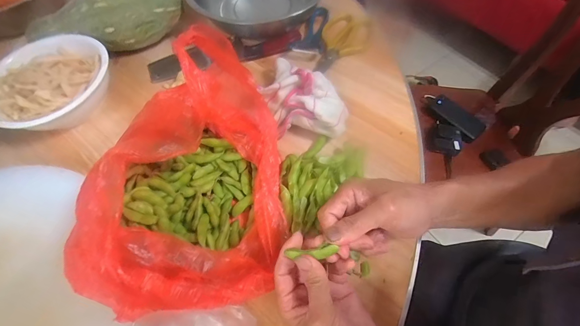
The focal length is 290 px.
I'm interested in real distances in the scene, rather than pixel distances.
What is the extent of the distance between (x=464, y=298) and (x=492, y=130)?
60.6 centimetres

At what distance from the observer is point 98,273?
27.0 cm

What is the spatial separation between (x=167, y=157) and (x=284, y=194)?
0.151 meters

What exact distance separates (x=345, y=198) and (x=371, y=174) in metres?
0.132

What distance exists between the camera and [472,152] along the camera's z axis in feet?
2.503

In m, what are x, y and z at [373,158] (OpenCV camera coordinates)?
(0.122, -0.006, 0.425)

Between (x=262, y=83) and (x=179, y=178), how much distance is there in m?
0.230

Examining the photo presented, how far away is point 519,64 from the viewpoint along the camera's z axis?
2.602 ft

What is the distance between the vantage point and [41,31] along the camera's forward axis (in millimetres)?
531

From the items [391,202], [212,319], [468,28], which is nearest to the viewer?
[391,202]

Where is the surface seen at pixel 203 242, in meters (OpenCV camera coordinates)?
(-0.106, 0.098, 0.352)

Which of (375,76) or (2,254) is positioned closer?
(2,254)

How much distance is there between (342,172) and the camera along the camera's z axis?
0.400m

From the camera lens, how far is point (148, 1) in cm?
49.2

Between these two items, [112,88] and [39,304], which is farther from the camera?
[112,88]

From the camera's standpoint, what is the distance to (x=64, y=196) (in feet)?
1.288

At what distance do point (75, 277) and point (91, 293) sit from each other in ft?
0.069

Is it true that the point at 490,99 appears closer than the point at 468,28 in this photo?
Yes

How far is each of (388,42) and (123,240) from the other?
1.431 metres

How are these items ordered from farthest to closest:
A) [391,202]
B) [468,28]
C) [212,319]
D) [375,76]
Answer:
[468,28] → [375,76] → [212,319] → [391,202]

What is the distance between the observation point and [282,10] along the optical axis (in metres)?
0.617

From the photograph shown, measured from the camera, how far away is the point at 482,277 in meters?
0.390

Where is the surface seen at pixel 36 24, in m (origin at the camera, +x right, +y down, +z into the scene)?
(-0.471, -0.257, 0.537)
